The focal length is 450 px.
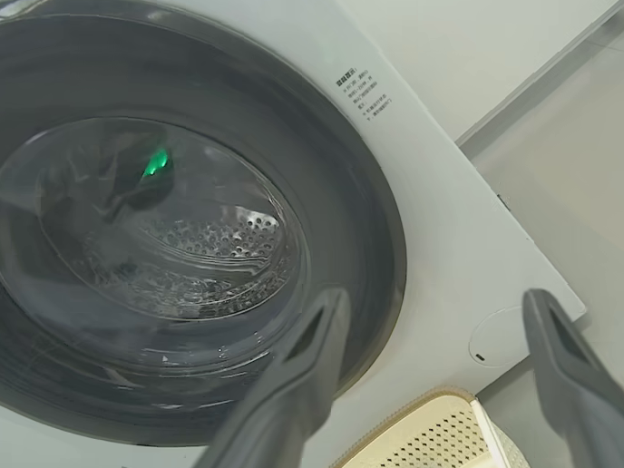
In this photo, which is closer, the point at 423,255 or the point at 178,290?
the point at 423,255

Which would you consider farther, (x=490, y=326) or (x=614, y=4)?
(x=614, y=4)

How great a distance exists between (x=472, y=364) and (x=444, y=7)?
78.2 centimetres

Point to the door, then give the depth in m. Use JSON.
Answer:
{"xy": [118, 207], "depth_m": 0.524}

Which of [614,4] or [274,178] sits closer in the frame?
[274,178]

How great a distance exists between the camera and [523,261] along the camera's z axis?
1.677ft

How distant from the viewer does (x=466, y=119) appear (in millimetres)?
1090

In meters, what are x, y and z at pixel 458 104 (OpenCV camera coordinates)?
(0.347, -0.313, 1.074)

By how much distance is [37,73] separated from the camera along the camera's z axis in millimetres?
377

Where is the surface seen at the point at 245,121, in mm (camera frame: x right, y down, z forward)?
(-53, -93, 412)

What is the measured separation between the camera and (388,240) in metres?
0.439

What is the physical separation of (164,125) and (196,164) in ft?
0.154

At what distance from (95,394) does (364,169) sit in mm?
410

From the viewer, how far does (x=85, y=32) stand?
0.362m

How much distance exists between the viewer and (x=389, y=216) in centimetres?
42.9

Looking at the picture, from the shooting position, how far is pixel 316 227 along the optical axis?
18.28 inches

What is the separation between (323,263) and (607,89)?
2.796ft

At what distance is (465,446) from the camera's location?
0.551 m
